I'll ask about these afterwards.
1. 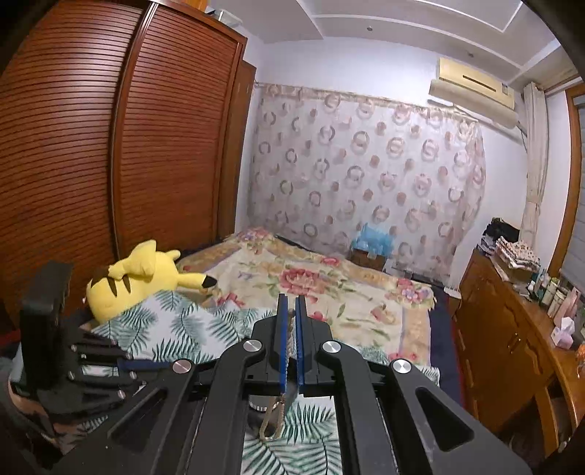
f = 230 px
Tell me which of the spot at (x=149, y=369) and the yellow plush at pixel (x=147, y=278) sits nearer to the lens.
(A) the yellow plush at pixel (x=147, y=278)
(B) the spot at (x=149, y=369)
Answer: B
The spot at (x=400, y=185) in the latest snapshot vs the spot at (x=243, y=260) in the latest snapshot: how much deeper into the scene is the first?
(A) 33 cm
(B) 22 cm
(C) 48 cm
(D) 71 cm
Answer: C
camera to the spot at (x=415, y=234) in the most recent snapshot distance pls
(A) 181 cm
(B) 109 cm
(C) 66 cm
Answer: A
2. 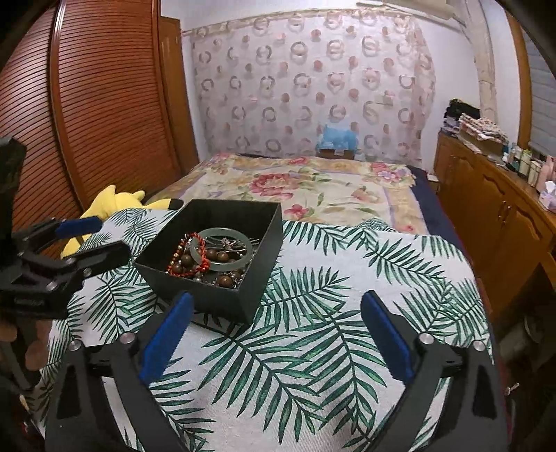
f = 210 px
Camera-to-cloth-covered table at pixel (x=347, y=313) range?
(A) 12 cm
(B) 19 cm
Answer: B
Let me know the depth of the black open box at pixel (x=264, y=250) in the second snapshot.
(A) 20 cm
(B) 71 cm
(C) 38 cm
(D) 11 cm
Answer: A
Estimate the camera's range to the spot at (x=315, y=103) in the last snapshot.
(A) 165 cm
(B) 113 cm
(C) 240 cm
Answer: A
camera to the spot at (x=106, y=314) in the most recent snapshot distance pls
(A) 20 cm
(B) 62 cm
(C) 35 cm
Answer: A
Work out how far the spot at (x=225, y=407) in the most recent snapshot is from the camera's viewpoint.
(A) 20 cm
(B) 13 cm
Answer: B
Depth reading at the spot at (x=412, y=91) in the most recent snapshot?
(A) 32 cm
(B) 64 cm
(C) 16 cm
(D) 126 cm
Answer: D
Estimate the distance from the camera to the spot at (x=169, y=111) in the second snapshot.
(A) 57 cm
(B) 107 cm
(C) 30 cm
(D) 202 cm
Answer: B
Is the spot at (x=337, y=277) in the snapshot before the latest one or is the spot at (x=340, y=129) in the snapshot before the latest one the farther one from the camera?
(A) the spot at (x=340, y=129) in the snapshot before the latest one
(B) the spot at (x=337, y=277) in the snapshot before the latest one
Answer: A
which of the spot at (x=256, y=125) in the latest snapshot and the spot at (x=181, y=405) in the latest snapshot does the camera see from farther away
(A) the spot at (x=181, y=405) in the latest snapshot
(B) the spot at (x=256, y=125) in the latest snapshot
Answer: B
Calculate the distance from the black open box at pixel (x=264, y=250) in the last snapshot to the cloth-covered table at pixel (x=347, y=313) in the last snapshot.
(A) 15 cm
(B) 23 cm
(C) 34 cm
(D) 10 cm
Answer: D
